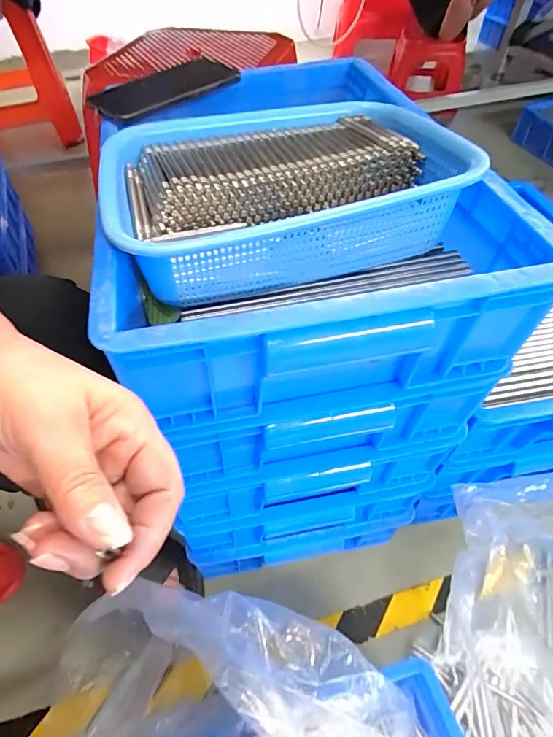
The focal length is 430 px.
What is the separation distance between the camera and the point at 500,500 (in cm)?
61.8

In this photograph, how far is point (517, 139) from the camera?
1.510m

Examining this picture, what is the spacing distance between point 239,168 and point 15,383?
0.268 m

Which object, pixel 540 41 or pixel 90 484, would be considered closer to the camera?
pixel 90 484

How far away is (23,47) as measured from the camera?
3.578 feet

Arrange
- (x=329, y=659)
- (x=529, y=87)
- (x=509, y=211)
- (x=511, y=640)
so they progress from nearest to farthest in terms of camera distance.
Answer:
(x=509, y=211), (x=329, y=659), (x=511, y=640), (x=529, y=87)

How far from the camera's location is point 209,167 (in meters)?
0.356

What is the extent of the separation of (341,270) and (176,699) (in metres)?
0.542

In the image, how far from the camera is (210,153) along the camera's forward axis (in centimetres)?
37.4

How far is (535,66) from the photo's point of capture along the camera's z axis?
1.789 meters

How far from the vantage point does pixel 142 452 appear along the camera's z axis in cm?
18.9

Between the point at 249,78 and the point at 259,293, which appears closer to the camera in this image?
the point at 259,293

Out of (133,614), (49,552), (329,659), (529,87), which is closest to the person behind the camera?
(49,552)

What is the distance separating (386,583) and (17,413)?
61.0 centimetres

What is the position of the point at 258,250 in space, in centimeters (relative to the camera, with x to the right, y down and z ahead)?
(-1.5, -8.3, 29.4)

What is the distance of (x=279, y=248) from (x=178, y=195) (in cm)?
10.3

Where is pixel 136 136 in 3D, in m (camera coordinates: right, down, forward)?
(-0.129, -0.211, 0.369)

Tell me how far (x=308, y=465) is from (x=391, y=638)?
0.345 m

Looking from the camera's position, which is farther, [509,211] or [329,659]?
[329,659]

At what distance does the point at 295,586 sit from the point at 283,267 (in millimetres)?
505

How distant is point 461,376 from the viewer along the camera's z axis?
353 millimetres

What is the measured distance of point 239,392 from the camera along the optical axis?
311 millimetres

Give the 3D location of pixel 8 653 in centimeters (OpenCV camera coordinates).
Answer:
(-35.5, 37.1, 54.9)
